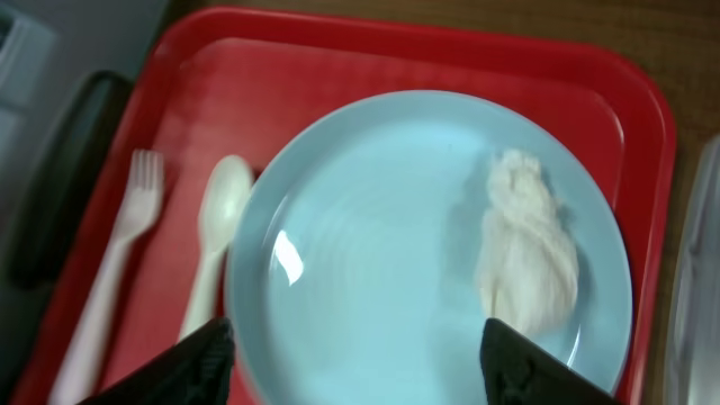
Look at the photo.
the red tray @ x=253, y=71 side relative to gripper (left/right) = Left.
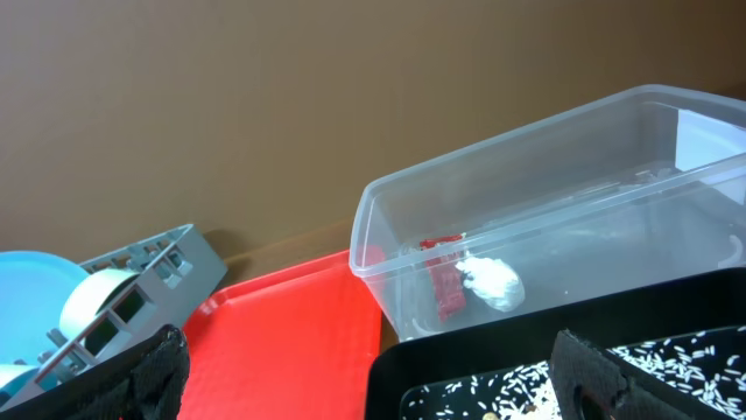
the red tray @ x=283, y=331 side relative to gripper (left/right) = Left.
